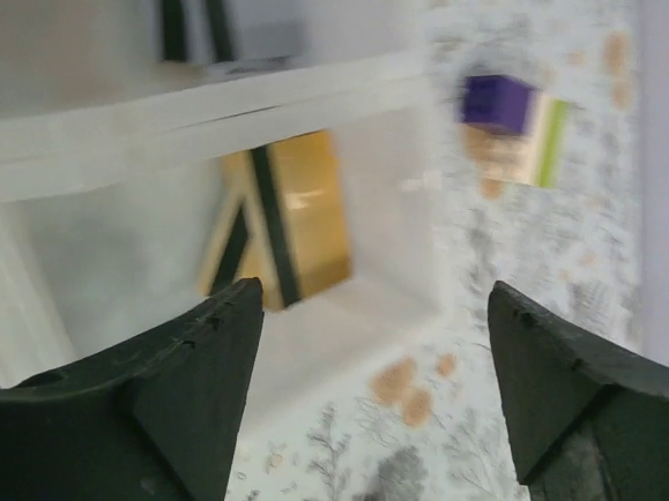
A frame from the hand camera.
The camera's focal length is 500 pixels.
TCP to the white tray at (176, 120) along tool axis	37 mm.
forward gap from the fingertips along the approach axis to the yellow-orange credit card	95 mm.
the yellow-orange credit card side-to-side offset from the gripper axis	Left by 33 mm.
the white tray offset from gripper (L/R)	Left by 58 mm.
